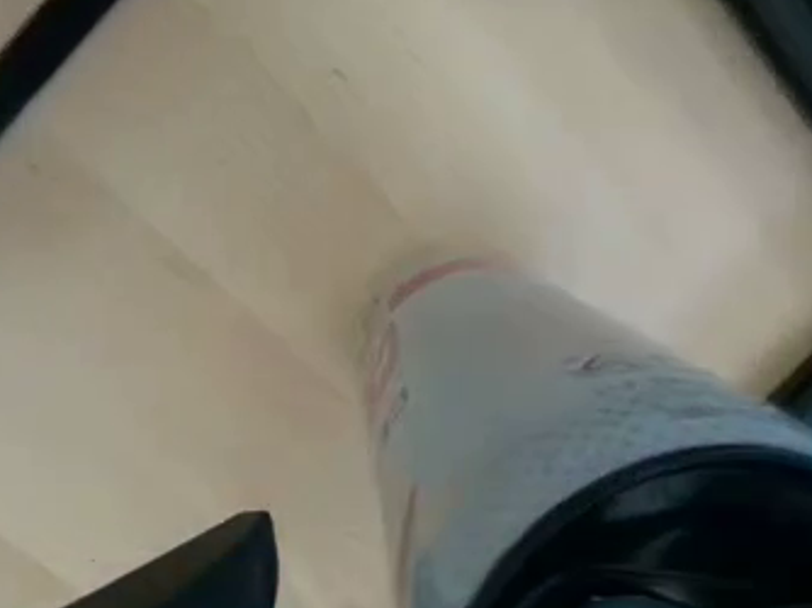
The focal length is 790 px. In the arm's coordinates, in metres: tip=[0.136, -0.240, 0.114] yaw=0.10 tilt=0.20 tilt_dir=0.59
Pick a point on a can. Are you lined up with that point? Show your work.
Can: pixel (599, 487)
Spot straight below the gripper: (558, 551)
Error right in the picture ≈ -0.003 m
Error up in the picture ≈ 0.018 m
Picture right, in the arm's axes = (cos(yaw), sin(yaw)) = (cos(0.10), sin(0.10)) = (0.995, 0.100)
Picture up, in the arm's axes = (-sin(yaw), cos(yaw)) = (-0.100, 0.995)
Move = error right · picture right + error up · picture up = -0.003 · (0.995, 0.100) + 0.018 · (-0.100, 0.995) = (-0.005, 0.018) m
New position = tip + move = (0.136, -0.240) + (-0.005, 0.018) = (0.131, -0.222) m
Distance to move = √((-0.005)² + 0.018²) = 0.019 m
Lined up (within 0.02 m)? 0.019 < 0.02, so yes
